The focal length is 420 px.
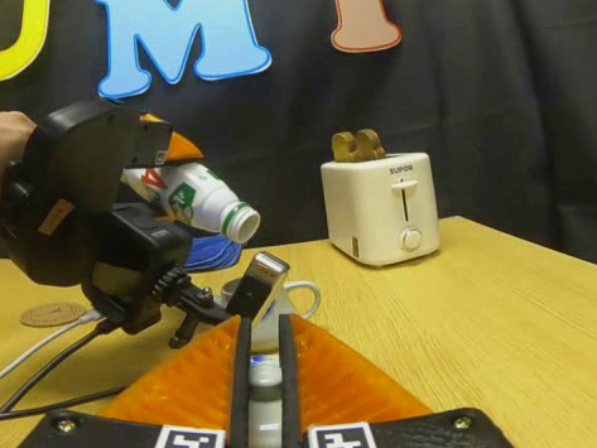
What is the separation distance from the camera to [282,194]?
2.505 feet

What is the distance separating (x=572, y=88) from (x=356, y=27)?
0.448m

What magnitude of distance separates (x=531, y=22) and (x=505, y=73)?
0.424 feet

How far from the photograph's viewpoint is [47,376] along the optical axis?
0.965 feet

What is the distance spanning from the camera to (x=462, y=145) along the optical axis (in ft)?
2.418

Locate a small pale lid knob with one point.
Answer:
(264, 404)

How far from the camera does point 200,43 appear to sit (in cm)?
68.9

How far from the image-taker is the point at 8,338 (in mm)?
369

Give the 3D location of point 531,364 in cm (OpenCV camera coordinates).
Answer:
(17.1, 12.6, 24.3)

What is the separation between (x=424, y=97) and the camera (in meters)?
0.742

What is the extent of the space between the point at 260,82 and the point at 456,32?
42.4 cm

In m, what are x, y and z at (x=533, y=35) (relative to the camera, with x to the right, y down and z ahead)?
(0.452, -0.358, 0.572)

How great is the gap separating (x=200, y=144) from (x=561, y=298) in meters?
0.651

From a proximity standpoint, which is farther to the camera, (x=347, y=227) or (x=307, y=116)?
(x=307, y=116)

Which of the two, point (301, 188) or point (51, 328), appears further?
point (301, 188)

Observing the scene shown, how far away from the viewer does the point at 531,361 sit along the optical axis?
245 millimetres

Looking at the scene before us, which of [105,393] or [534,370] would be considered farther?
[105,393]

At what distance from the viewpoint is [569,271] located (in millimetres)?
377
